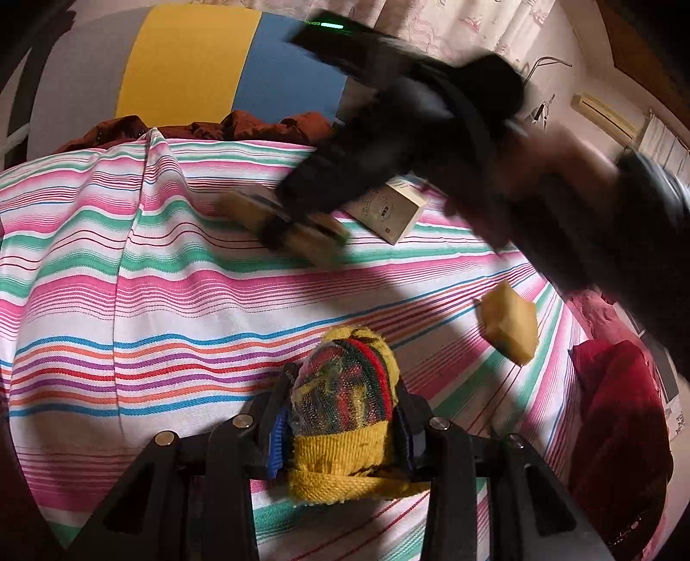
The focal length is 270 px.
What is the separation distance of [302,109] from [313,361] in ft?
3.038

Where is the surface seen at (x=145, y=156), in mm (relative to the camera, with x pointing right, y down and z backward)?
(-209, -156, -196)

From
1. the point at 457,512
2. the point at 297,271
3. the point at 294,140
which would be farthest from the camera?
the point at 294,140

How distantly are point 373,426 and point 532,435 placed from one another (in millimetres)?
176

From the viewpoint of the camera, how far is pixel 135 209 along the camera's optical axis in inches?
5.61

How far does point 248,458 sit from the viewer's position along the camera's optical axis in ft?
0.210

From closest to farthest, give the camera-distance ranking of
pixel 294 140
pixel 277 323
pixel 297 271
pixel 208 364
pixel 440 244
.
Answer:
pixel 208 364 → pixel 277 323 → pixel 297 271 → pixel 440 244 → pixel 294 140

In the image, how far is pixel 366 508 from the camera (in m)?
0.085

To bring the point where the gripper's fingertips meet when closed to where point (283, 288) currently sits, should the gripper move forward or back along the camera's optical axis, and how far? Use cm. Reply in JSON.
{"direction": "forward", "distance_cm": 2.7}

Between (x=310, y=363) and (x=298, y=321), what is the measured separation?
0.172 feet

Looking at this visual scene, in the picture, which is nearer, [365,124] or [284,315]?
[365,124]

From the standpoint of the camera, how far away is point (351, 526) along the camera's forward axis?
0.252ft

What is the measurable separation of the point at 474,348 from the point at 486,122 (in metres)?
0.173

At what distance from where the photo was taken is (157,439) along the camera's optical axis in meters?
0.061

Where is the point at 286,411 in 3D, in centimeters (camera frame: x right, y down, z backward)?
(-1.9, 3.9, -8.7)

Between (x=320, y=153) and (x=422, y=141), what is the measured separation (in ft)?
0.140

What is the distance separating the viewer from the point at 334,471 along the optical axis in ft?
0.228

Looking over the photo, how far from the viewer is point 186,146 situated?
240 mm

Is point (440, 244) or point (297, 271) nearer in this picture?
point (297, 271)

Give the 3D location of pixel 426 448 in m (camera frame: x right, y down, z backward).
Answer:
(0.027, 0.045, -0.069)

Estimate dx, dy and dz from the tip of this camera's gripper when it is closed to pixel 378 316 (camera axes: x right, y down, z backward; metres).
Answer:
(0.027, -0.024, -0.046)

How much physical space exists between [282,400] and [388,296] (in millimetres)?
128

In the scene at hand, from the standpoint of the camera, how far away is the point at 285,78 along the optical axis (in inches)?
24.31

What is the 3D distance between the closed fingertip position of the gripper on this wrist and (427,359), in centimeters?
6.9

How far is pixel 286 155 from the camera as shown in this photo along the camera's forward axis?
320 mm

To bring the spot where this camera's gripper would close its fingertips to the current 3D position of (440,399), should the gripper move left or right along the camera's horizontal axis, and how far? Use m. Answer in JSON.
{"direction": "right", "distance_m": 0.063}

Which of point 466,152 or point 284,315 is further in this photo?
point 284,315
